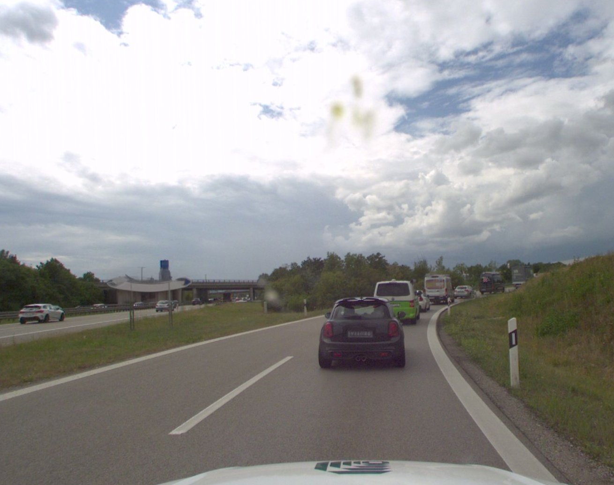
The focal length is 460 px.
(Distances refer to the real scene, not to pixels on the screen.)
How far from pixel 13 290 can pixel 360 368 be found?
264ft

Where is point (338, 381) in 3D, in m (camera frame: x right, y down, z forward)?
(0.55, 2.34, 7.54)

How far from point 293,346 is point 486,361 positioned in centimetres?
562

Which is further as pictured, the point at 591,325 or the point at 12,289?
the point at 12,289

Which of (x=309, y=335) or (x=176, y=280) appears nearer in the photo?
(x=309, y=335)

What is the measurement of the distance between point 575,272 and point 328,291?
35.3m

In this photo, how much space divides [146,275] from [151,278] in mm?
312

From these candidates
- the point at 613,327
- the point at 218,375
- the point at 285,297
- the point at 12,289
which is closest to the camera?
the point at 218,375

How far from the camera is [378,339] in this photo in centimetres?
848

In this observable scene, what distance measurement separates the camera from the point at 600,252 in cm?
2055

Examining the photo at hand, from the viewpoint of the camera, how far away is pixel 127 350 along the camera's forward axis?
13183 millimetres

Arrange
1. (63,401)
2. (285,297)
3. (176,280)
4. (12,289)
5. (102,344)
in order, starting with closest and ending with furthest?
1. (63,401)
2. (102,344)
3. (176,280)
4. (285,297)
5. (12,289)

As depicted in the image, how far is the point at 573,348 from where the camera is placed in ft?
36.8

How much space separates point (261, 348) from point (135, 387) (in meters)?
5.11

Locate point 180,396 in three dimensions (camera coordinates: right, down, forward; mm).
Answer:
(-1863, 2268, 6775)

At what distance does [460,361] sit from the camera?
31.4 ft

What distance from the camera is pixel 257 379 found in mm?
8064

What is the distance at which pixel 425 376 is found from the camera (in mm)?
7696

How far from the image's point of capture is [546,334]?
14141 mm

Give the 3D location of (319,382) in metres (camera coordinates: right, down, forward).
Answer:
(0.24, 2.38, 7.63)

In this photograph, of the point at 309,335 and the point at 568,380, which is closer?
the point at 568,380

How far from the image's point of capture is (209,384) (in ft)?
25.2

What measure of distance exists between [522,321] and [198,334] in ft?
43.4
